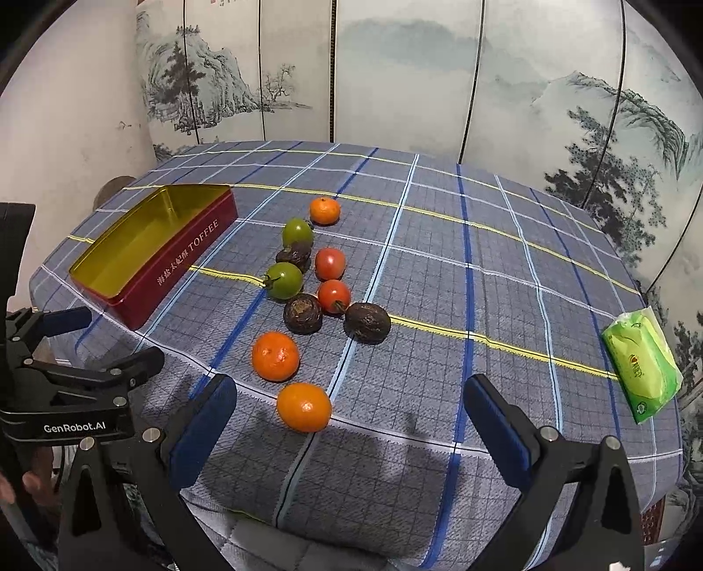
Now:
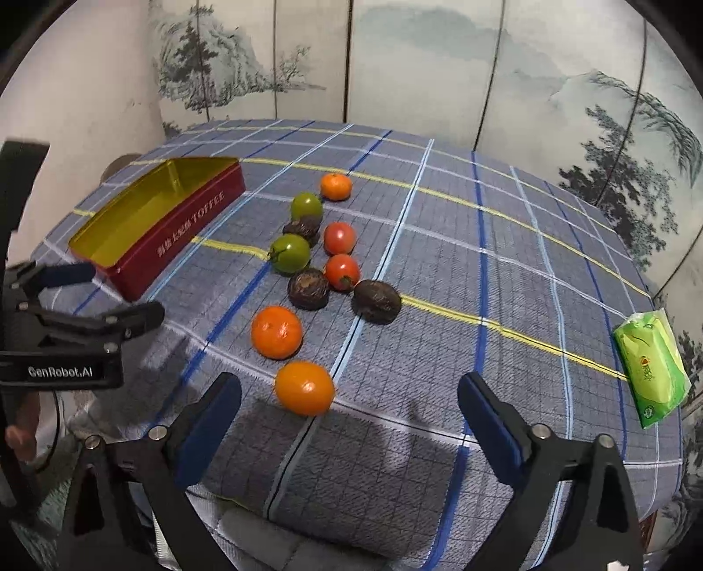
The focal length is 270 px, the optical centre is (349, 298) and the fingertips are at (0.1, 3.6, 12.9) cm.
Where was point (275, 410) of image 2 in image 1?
[277, 428]
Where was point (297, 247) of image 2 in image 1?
[290, 274]
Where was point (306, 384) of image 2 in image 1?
[305, 404]
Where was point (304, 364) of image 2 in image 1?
[302, 385]
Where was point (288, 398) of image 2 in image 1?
[289, 417]
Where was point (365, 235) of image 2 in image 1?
[354, 258]
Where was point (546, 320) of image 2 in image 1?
[532, 328]
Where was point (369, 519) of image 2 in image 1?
[368, 523]
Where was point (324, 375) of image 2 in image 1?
[321, 394]
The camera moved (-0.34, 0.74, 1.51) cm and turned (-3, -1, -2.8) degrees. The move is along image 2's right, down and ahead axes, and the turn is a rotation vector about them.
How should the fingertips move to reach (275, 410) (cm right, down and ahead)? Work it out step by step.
In image 1: (277, 428)
Lens distortion: too large to triangulate
Estimated depth ≈ 16.7 cm
Right of the camera ≈ -5.0 cm
Down from the camera ≈ 7.6 cm
From the fingertips = (right, down, depth) - fingertips = (-5.0, 7.6, 16.7) - (0.1, 3.6, 12.9) = (-5.1, 4.0, 3.8) cm
If I closed now, would that point be between the fingertips? no
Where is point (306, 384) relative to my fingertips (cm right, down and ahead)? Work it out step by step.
In image 1: (305, 404)
Lens distortion: small
Without the rotation = (305, 404) rotated by (3, 1, 2.8) degrees = (306, 386)
Disparity in y = 386 - 384 = 2 px, too small to triangulate
Estimated depth ≈ 15.1 cm
Right of the camera ≈ -2.5 cm
Down from the camera ≈ 5.1 cm
From the fingertips = (right, down, depth) - fingertips = (-2.5, 5.1, 15.1) - (0.1, 3.6, 12.9) = (-2.6, 1.5, 2.2) cm
If I closed now, would that point be between the fingertips? no
